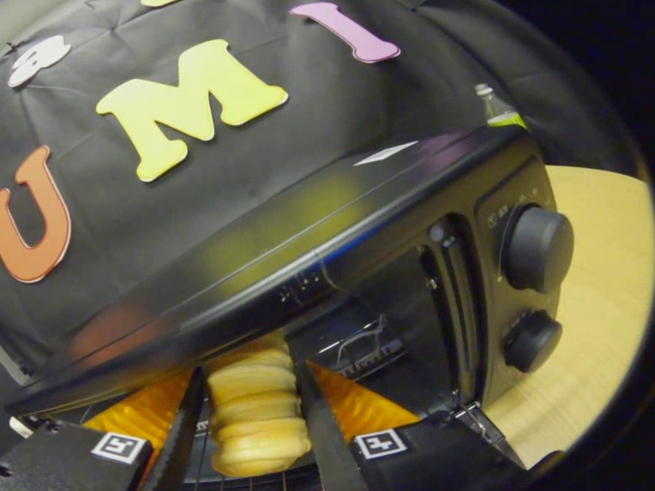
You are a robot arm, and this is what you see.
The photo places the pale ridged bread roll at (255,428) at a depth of 3 inches.
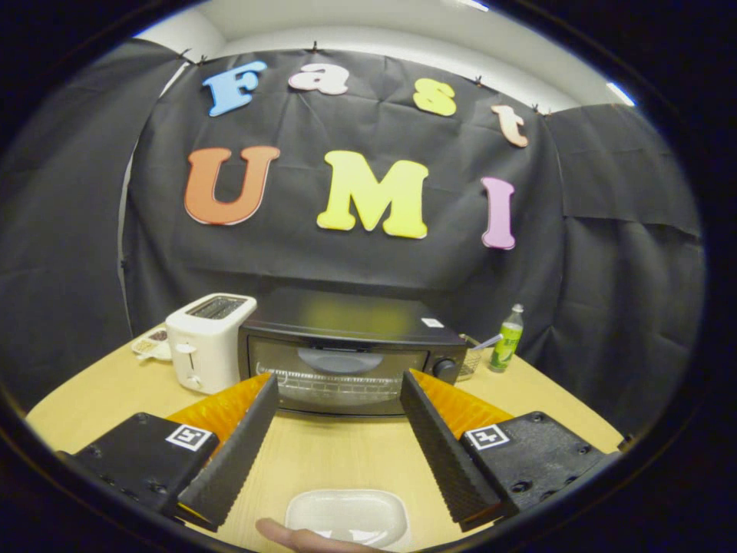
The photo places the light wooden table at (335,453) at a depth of 10 inches.
